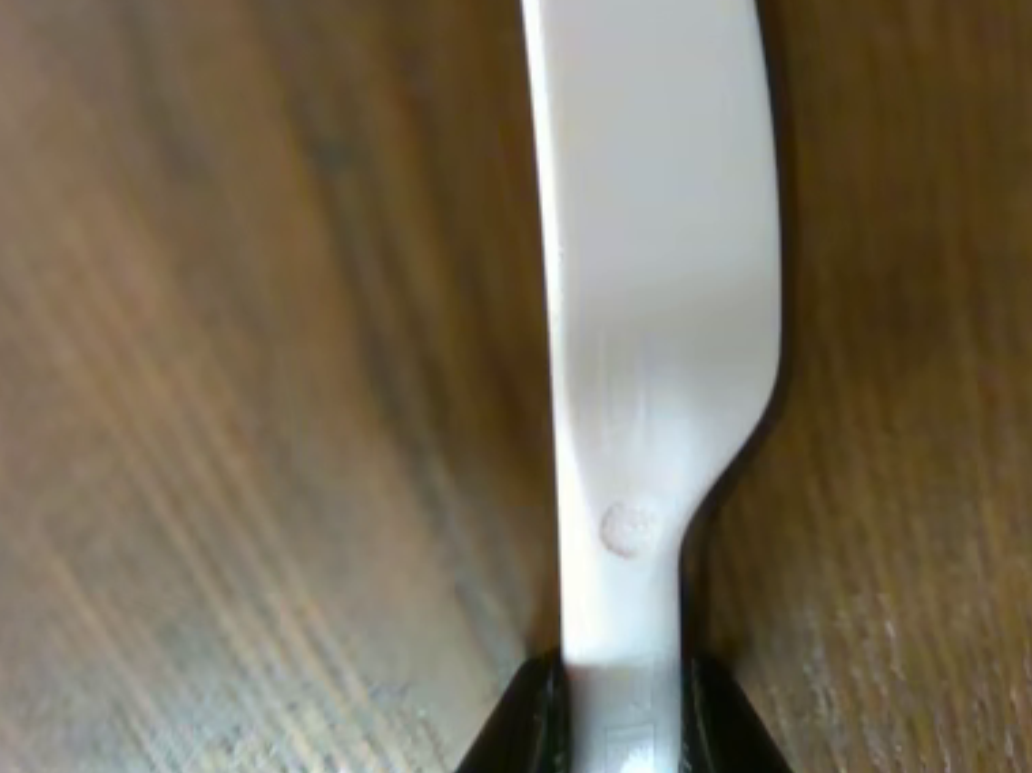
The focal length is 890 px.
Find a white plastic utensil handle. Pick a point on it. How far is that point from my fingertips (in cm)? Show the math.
Where the fingertips would meet: pixel (624, 701), depth: about 9.5 cm
White plastic utensil handle: pixel (643, 44), depth: about 7.6 cm
Forward = object depth - fingertip depth = 7.6 - 9.5 = -1.9 cm
Right of the fingertips: about 0.2 cm
Down from the fingertips: about -6.3 cm
Straight-line distance = sqrt(forward^2 + right^2 + down^2) = sqrt((-1.9)^2 + 0.2^2 + (-6.3)^2) = 6.6 cm
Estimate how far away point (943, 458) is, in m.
0.096
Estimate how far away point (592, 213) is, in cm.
8.0
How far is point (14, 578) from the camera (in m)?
0.086
